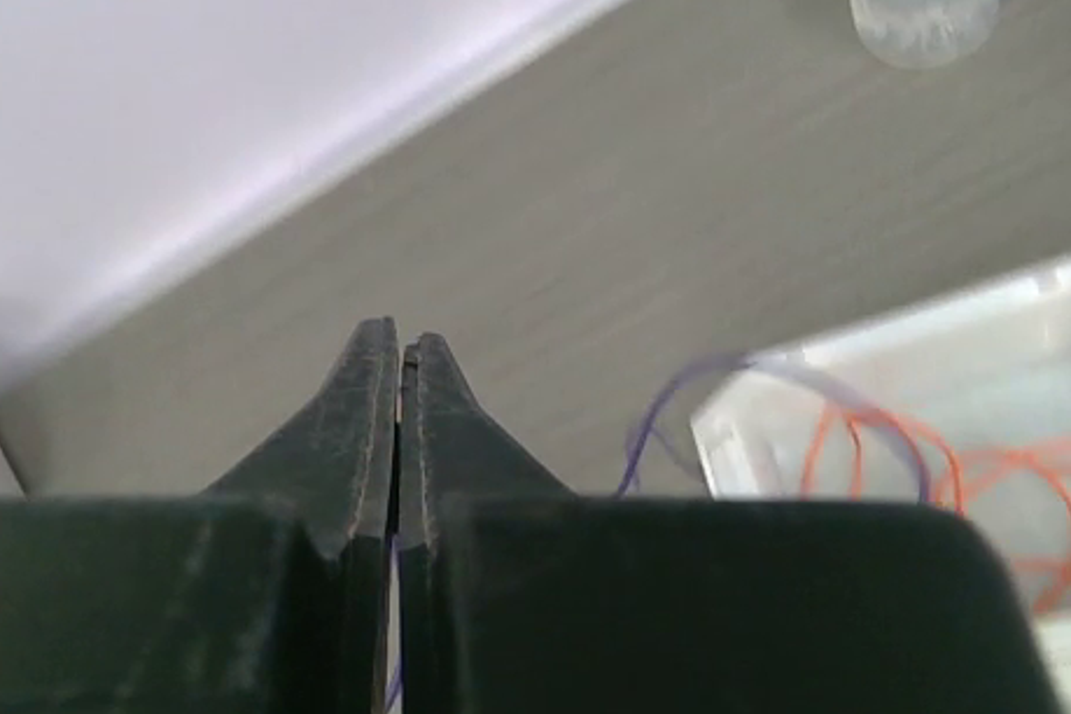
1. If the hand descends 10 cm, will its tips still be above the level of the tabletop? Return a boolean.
True
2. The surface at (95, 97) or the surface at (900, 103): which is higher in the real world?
The surface at (95, 97)
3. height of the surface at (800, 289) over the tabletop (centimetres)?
0.0 cm
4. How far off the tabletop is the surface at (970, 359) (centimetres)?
4.0 cm
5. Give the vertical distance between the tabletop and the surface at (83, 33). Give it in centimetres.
17.9 cm
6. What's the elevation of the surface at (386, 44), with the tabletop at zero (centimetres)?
4.3 cm
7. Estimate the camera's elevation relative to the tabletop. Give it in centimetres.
43.5 cm
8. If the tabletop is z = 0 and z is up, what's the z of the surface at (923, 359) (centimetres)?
5.5 cm
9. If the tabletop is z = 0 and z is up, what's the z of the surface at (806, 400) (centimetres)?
4.9 cm
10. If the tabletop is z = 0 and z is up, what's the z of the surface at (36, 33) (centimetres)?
19.7 cm
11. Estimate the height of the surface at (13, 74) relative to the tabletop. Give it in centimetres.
18.6 cm
